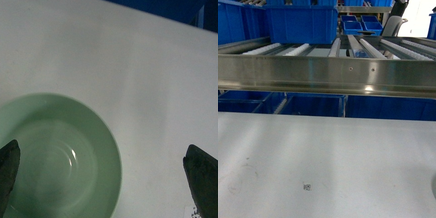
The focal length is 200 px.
From the fingertips, the distance to the green bowl located at (51,158) comes to 10.1 cm.
